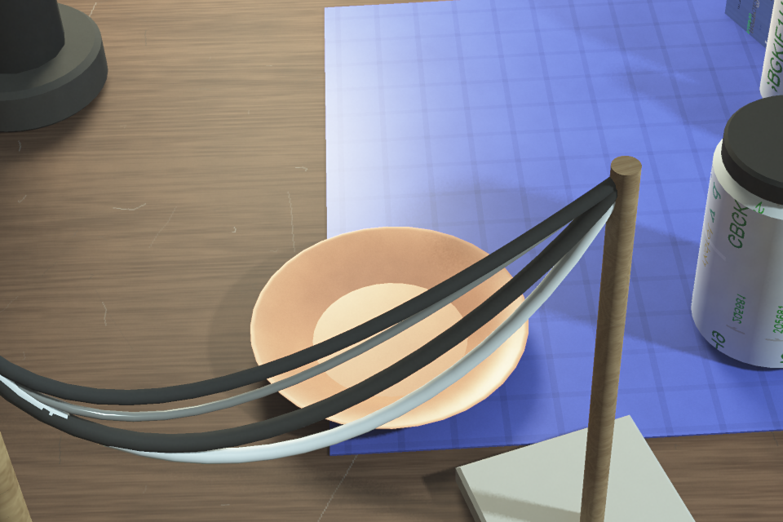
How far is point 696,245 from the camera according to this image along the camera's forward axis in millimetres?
911

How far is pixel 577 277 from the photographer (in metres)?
0.894

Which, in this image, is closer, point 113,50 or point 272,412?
point 272,412

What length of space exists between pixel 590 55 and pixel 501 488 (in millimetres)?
412

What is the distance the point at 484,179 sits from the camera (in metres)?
0.965

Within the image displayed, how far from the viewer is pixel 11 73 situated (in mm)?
1014

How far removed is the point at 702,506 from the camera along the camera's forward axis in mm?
769

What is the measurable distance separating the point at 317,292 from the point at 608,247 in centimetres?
31.2

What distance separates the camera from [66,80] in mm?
1010

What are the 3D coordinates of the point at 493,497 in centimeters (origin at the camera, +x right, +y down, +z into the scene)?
(5.4, 12.4, 75.8)

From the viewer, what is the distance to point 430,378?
0.834m

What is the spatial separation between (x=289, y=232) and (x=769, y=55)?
0.352 m

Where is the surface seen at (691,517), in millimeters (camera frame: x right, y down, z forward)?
(154, 132, 745)

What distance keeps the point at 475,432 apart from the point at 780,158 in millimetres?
223

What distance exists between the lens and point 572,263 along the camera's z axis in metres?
0.599

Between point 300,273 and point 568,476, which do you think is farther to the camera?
point 300,273

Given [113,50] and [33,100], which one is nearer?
[33,100]
